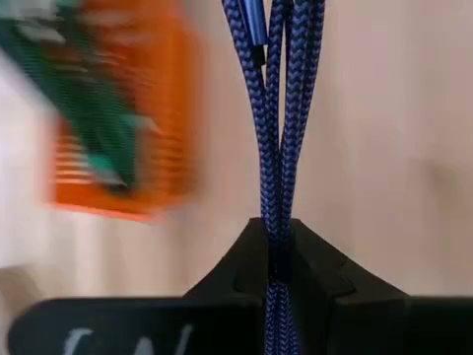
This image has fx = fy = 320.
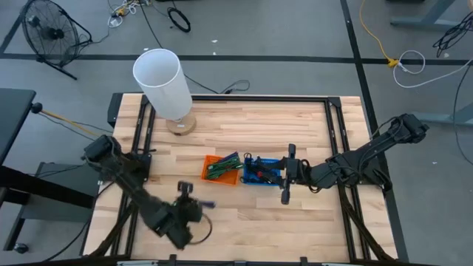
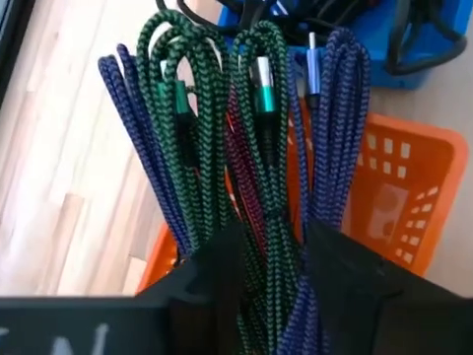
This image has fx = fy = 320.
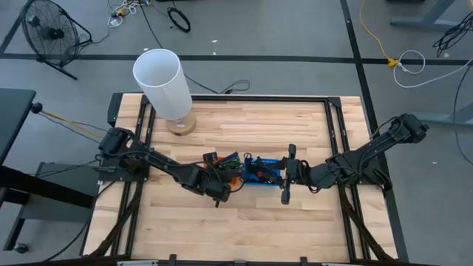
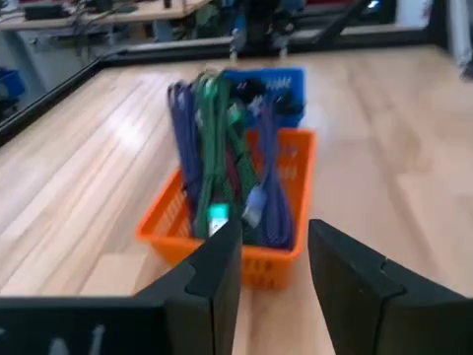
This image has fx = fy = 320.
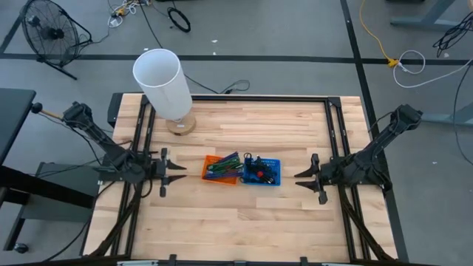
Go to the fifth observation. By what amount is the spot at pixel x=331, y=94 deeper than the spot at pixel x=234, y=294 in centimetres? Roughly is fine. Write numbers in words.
Forty-two centimetres

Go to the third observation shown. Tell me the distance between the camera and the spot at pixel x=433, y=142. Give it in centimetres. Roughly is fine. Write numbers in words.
Twelve centimetres

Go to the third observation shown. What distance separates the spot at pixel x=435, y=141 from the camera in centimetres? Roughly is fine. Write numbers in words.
Twelve centimetres

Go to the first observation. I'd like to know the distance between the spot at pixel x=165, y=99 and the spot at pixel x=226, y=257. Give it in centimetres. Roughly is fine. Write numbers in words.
Seventeen centimetres

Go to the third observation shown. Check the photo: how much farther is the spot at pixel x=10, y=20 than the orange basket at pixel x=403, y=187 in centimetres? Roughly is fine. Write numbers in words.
Twenty-one centimetres

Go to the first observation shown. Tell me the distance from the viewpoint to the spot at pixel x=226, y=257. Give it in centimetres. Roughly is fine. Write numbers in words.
Eight centimetres

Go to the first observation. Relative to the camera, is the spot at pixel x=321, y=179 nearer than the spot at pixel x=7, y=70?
Yes

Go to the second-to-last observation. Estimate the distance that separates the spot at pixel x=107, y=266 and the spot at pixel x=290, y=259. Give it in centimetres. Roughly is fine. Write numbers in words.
Seventeen centimetres

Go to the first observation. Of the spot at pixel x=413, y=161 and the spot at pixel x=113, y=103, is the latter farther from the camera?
Yes

